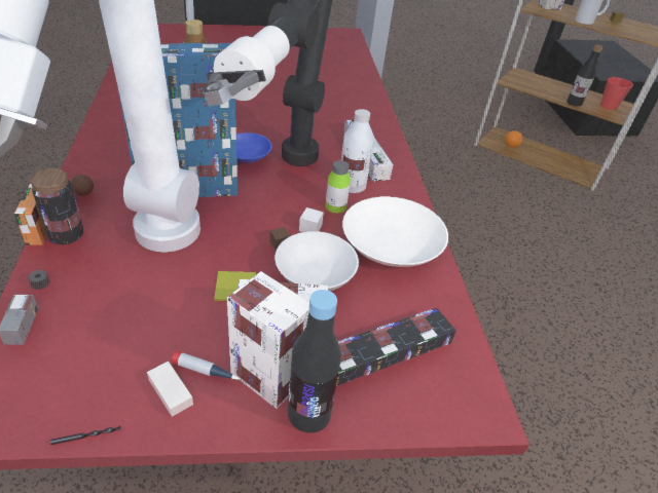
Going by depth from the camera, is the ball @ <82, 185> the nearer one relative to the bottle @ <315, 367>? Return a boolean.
false

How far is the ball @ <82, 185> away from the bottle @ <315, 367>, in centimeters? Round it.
66 cm

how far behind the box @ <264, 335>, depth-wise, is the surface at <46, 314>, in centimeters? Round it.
16 cm

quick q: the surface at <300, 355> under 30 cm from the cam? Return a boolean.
false

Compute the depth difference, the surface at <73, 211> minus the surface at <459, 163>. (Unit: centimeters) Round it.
-149 cm

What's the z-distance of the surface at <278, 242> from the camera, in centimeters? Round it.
97 cm

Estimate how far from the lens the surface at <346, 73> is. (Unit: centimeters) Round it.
158 cm

